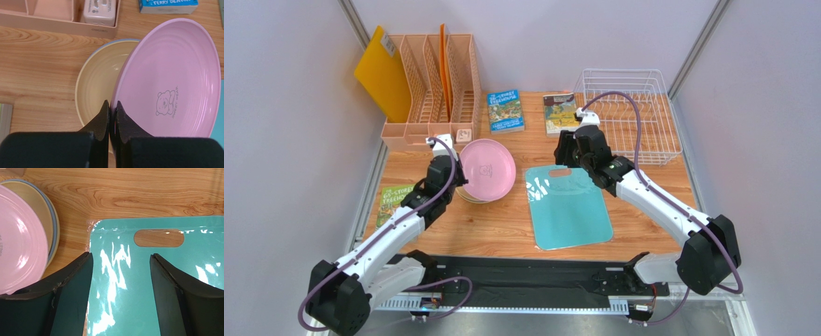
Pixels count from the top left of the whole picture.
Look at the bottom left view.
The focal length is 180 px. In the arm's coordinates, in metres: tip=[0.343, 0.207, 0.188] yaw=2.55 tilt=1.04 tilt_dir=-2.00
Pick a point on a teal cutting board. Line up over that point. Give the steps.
Teal cutting board: at (130, 287)
Spot straight below the gripper: (147, 259)
Offset right in the image ≈ -0.030 m
Offset up in the image ≈ -0.047 m
Image right, in the arm's axes = (cos(yaw), sin(yaw)) = (cos(2.55), sin(2.55)) = (-0.830, 0.558)
Image up, in the arm's axes = (-sin(yaw), cos(yaw)) = (-0.558, -0.830)
Move = offset right × image right + offset up × image up = -0.030 × (-0.830, 0.558) + (-0.047) × (-0.558, -0.830) = (0.051, 0.022) m
Target = tip + move = (0.343, 0.207) + (0.051, 0.022) = (0.394, 0.229) m
Length of the move = √(0.051² + 0.022²) = 0.056 m
Lined up already (within 0.02 m)? 0.056 ≥ 0.02, so no
